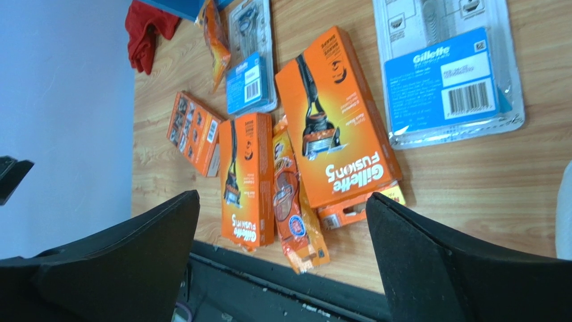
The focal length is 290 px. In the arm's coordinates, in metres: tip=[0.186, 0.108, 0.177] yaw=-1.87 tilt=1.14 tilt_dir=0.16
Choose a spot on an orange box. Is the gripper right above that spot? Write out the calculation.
Orange box: pixel (247, 173)
Going straight down, the gripper lands at: (407, 186)
Error right in the image ≈ -0.200 m
Error up in the image ≈ 0.016 m
Image right, in the arm's axes = (cos(yaw), sin(yaw)) = (cos(-1.87), sin(-1.87)) = (-0.295, -0.956)
Image up, in the arm's axes = (-sin(yaw), cos(yaw)) = (0.956, -0.295)
Move = error right × image right + error up × image up = -0.200 × (-0.295, -0.956) + 0.016 × (0.956, -0.295) = (0.074, 0.186) m
New position = tip + move = (0.186, 0.108) + (0.074, 0.186) = (0.260, 0.294) m
Length of the move = √(0.074² + 0.186²) = 0.200 m
Lined up (within 0.02 m)? 0.200 ≥ 0.02, so no
